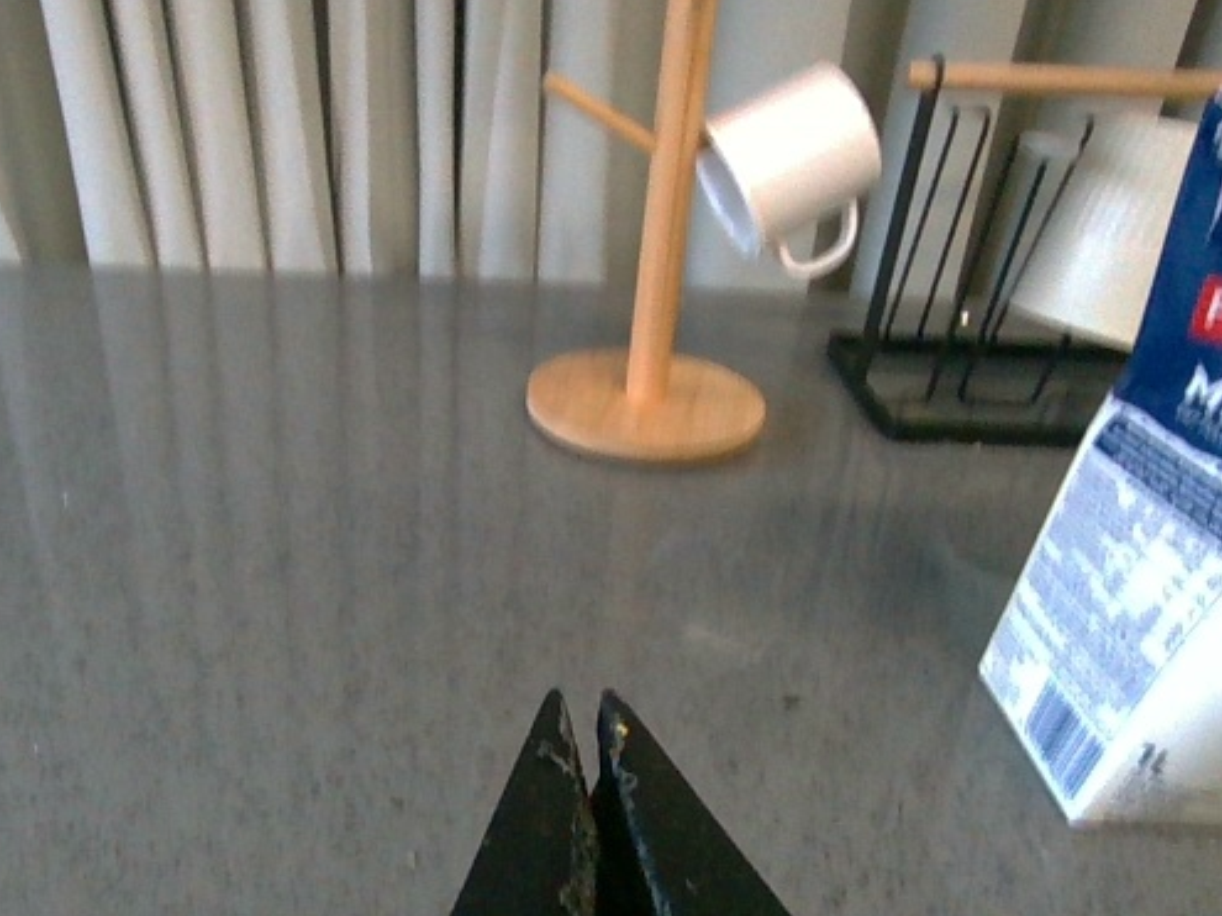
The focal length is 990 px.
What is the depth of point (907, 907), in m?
0.262
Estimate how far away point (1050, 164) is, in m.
0.461
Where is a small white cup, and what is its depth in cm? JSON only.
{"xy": [788, 159], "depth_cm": 43.8}
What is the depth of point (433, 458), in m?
0.487
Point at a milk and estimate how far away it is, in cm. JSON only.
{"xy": [1163, 509], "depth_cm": 26.4}
